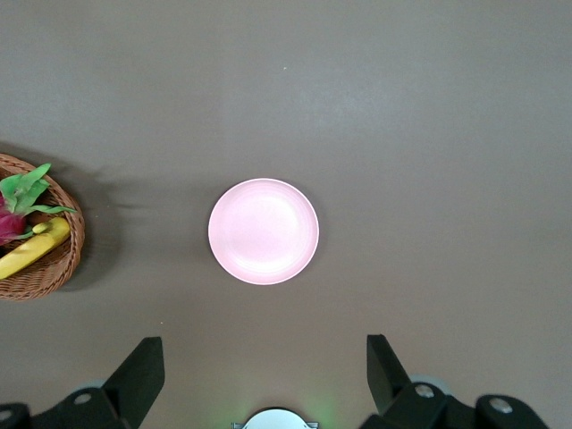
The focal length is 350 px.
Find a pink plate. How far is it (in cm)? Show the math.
Location: (263, 223)
Edge pixels: (225, 193), (301, 269)
Apparent size = √((301 - 225)² + (269 - 193)²) = 107 px
Real size ≈ 19.4 cm
Distance = focal length · real size / apparent size = 350 · 19.4 / 107 = 63.5 cm
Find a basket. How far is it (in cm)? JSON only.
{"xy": [50, 272], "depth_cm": 60.6}
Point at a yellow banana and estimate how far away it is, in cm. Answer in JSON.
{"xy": [52, 232], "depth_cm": 54.9}
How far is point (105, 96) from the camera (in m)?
0.580
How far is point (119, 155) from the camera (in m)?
0.601
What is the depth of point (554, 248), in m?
0.664
